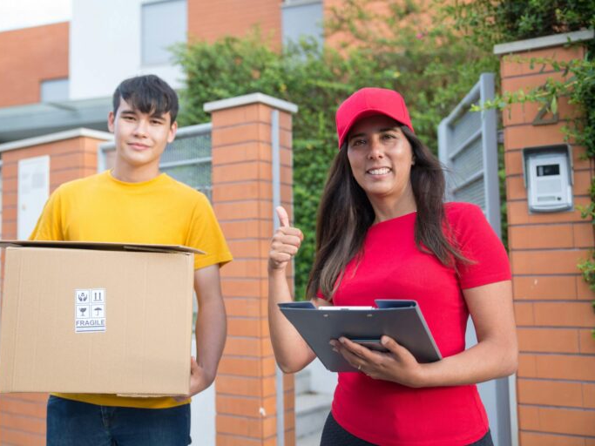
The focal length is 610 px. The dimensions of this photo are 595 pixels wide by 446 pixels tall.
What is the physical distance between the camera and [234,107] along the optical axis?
10.7 ft

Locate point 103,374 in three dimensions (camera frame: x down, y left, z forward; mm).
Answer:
(407, 523, 1626)

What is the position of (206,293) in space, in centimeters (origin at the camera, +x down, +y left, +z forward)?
(23, 30, 201)

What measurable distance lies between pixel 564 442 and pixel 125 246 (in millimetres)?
1787

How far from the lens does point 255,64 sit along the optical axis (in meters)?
6.69

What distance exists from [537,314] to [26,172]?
138 inches

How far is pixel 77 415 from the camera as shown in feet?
6.10

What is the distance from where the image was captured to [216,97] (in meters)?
6.60

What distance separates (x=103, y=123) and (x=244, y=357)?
7.71m

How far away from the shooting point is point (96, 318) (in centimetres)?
163

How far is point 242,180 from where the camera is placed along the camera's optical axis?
10.6 feet

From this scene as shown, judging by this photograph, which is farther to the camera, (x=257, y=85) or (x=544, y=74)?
(x=257, y=85)

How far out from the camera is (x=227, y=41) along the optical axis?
6.79 metres

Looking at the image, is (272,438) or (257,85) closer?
(272,438)

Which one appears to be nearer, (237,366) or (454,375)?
(454,375)

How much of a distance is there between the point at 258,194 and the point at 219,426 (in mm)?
1248

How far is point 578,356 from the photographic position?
230cm

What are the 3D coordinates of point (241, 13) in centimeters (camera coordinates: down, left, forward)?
(-340, 91, 985)

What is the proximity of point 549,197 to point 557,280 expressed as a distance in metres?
0.32

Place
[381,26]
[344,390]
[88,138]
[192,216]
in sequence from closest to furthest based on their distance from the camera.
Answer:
[344,390] → [192,216] → [88,138] → [381,26]

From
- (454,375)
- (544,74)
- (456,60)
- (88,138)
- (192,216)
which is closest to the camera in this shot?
(454,375)

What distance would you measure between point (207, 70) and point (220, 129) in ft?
12.2

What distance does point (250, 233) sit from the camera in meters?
3.18
